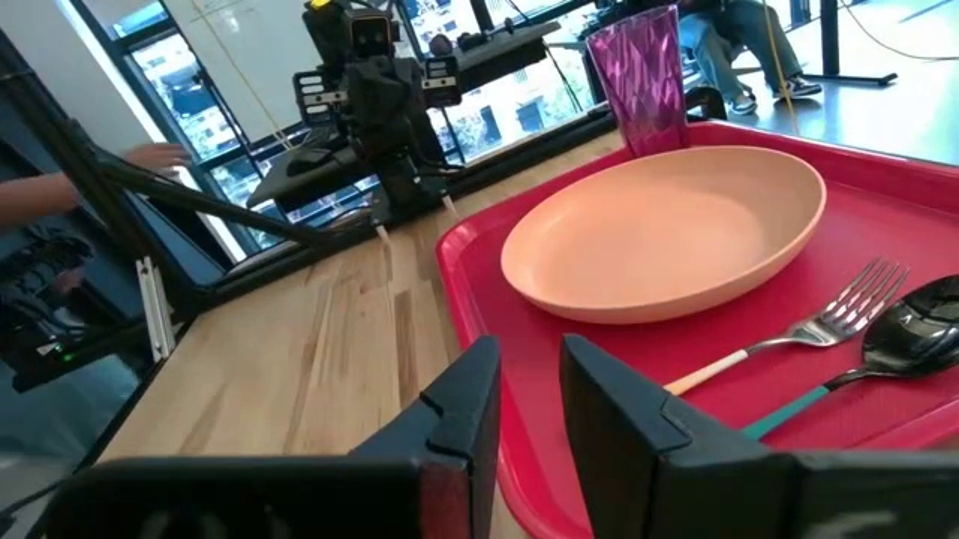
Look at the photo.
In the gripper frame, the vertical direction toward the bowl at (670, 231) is down.
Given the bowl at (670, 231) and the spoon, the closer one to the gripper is the spoon.
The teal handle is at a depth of 0.238 m.
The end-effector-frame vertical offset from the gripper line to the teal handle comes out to 0.096 m down.
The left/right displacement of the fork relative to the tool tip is 0.198 m right.
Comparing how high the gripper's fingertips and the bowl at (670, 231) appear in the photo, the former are lower.
